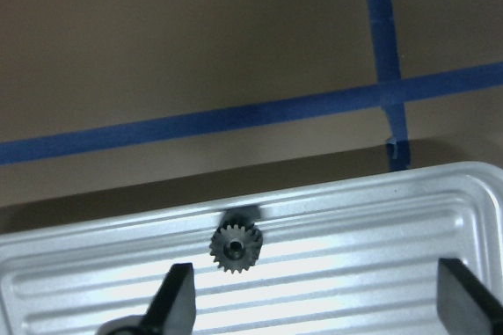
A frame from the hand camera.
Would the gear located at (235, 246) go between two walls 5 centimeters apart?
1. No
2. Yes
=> 2.
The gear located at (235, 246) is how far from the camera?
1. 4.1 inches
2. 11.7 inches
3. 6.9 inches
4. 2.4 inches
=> 3.
